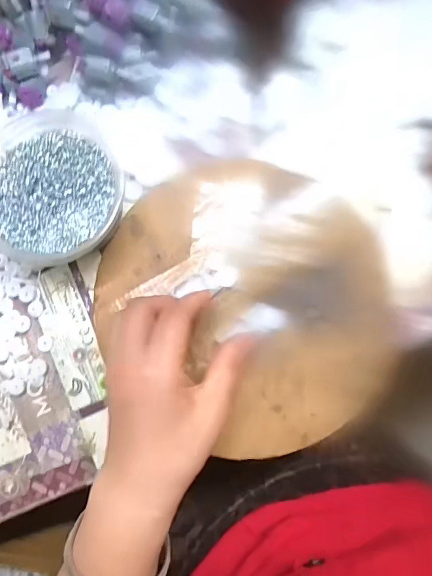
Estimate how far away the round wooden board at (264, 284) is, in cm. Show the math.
Opposite edges: (92, 311), (394, 311)
True size ≈ 23.6 cm
Size in pixels = 394 - 92 = 302 px
Focal length ≈ 380 px
Depth = focal length · true size / size in pixels = 380 · 23.6 / 302 = 29.7 cm
